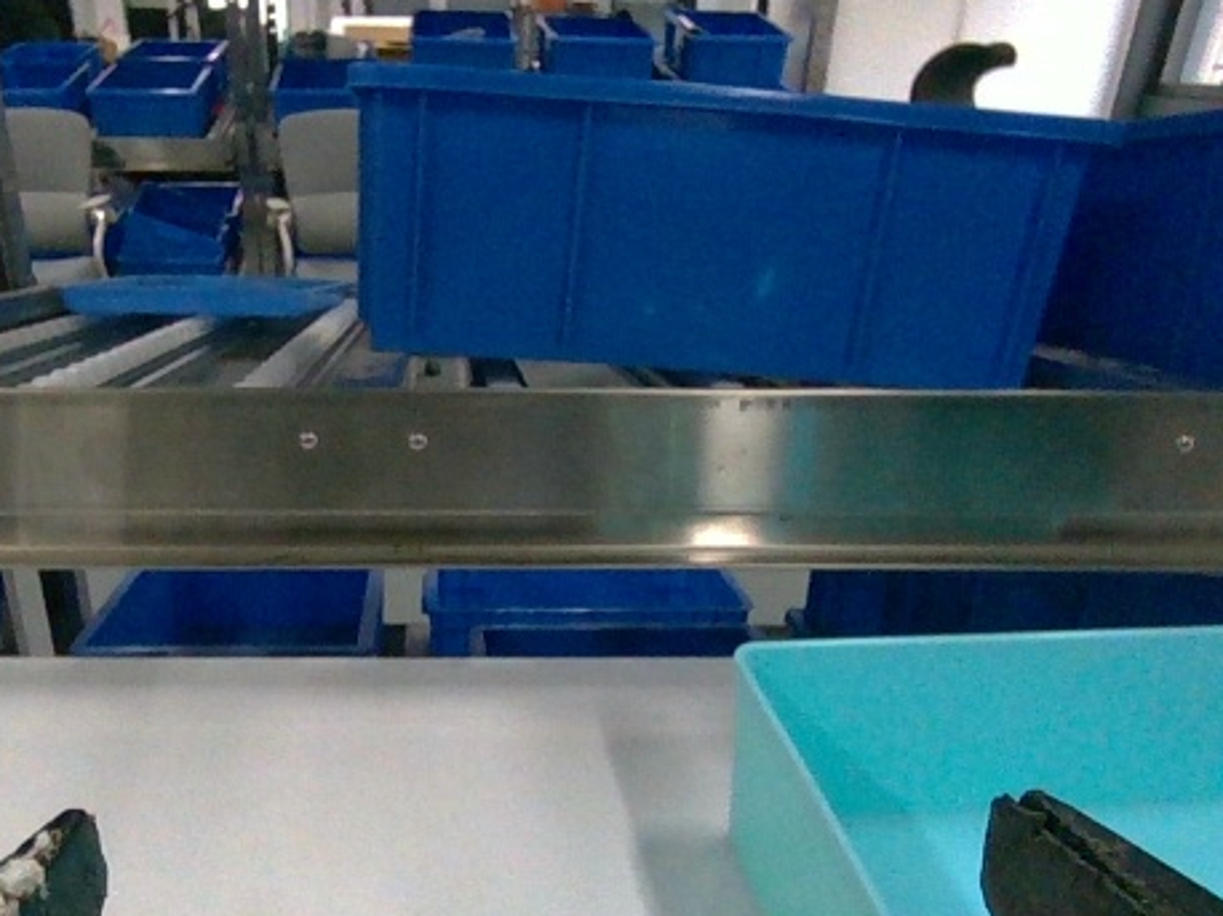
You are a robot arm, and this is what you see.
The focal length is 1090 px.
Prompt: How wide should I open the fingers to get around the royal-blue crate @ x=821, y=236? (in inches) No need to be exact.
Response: 7in

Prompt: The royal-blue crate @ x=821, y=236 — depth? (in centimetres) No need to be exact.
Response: 67cm

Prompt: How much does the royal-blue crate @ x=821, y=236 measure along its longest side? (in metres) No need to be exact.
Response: 0.44m

